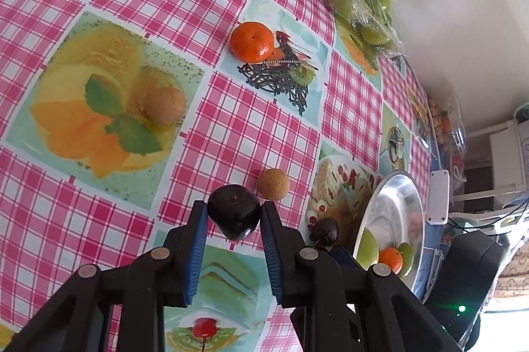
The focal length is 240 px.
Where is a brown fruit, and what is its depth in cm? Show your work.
Position in the image: (274, 183)
Opposite edges: (257, 184), (289, 184)
Size in the image = 289 - 257 = 32 px
Physical size ≈ 2.5 cm
Depth = focal length × physical size / size in the image = 240 × 2.5 / 32 = 18.8 cm
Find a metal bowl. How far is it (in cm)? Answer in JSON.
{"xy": [392, 215], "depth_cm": 29.3}
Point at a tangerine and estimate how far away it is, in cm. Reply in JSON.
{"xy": [252, 42], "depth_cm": 18.4}
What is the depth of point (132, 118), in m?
0.16
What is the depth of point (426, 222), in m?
0.37
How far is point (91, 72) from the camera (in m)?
0.15
